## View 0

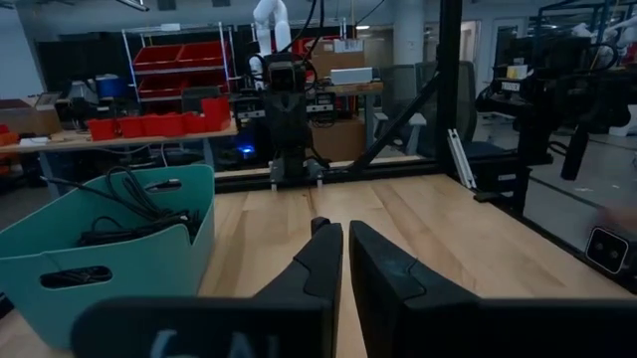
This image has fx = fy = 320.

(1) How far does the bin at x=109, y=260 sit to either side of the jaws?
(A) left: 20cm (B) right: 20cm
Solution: (A)
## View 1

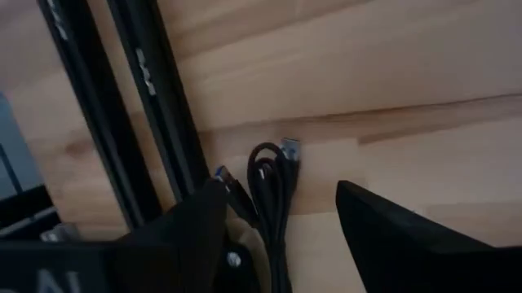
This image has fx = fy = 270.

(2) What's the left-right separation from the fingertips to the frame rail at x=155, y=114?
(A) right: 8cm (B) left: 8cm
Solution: (B)
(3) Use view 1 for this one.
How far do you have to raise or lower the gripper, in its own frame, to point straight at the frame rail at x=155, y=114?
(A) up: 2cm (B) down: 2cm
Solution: (A)
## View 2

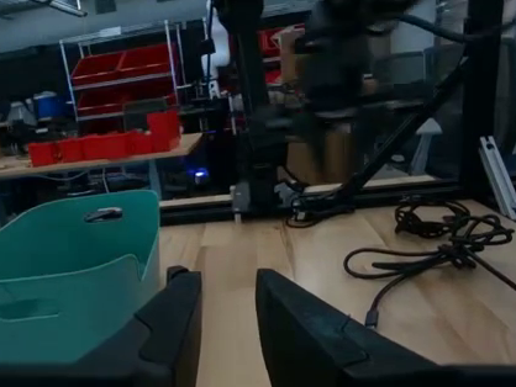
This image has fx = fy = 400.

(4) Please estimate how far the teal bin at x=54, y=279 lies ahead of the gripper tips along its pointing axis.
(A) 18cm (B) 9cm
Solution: (A)
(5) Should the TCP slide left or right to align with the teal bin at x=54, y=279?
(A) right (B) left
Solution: (B)
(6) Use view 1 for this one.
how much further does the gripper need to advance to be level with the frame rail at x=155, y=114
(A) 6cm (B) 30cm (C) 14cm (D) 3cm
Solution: (A)
